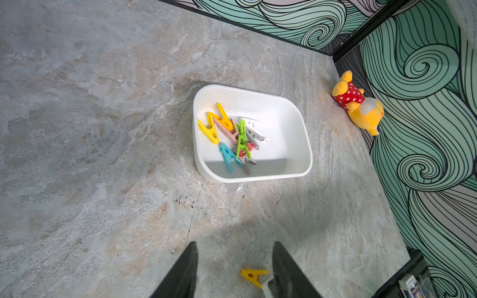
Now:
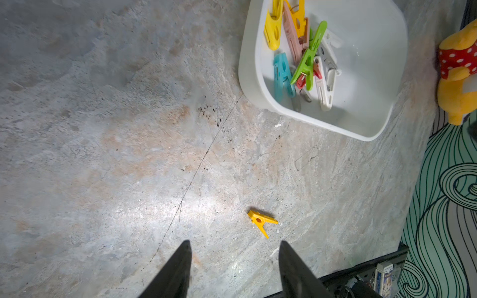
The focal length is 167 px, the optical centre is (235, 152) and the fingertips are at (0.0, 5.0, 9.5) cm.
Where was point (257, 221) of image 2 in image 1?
[250, 277]
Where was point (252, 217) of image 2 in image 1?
[244, 275]
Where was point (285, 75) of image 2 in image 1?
[229, 155]
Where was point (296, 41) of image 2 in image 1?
[229, 134]
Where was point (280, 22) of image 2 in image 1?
[215, 128]
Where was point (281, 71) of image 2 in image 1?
[226, 154]
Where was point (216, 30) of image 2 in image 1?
[175, 148]
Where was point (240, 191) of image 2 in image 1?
[226, 254]
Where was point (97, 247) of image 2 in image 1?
out of view
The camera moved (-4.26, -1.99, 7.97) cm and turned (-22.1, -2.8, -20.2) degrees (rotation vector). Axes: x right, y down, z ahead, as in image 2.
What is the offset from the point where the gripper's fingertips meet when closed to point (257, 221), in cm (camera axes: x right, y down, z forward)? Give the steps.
Same point in image 1: (250, 277)
Lens distortion: small, but non-square pixels can throw off triangulation
Depth by eye ~ 25.2 cm
Right of the camera ~ 3.4 cm
Down from the camera ~ 9.8 cm
From the fingertips = (right, down, depth) - fingertips = (3.4, 9.8, 25.2) - (0.0, 5.0, 9.5) = (3.4, 4.8, 15.7) cm
Would the fingertips close on that exact spot? no
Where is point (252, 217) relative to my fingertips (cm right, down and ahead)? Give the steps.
Same point in image 1: (244, 275)
Lens distortion: small, but non-square pixels can throw off triangulation
Depth by eye ~ 24.6 cm
Right of the camera ~ 2.6 cm
Down from the camera ~ 9.0 cm
From the fingertips = (right, down, depth) - fingertips = (2.6, 9.0, 24.6) - (0.0, 5.0, 9.5) = (2.6, 4.0, 15.1) cm
Would the fingertips close on that exact spot? no
